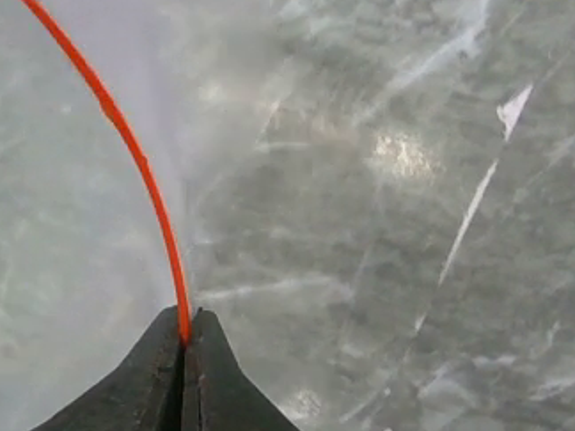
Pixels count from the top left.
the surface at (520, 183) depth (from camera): 33 cm.
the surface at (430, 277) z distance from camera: 34 cm.
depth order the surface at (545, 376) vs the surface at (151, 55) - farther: The surface at (151, 55).
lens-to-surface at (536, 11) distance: 33 cm.
